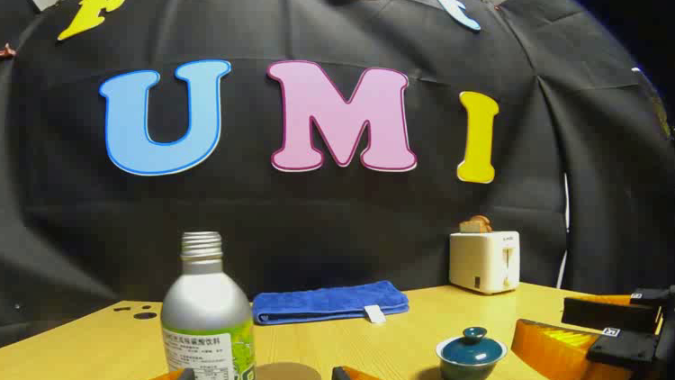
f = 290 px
Q: Guess how far the green label located at <213, 351> is from the lens.
A: around 0.129 meters
Q: Estimate how far the spot at pixel <422, 348> lies from the teacup located at <471, 357> in the physical scene.
A: around 0.157 meters
Q: Would you say the spot at pixel <210, 185> lies more than 0.4 meters from where the camera is?
A: yes
Q: Tell me the distance from the camera to the teacup located at <471, 357>.
A: around 0.216 meters
Q: Tell me the distance from the camera to the spot at pixel <418, 242>.
A: around 0.734 meters
Q: depth from camera for the spot at pixel <236, 230>
A: around 0.601 meters
Q: What is the distance between the camera and the spot at pixel <456, 121>?
A: around 0.766 meters
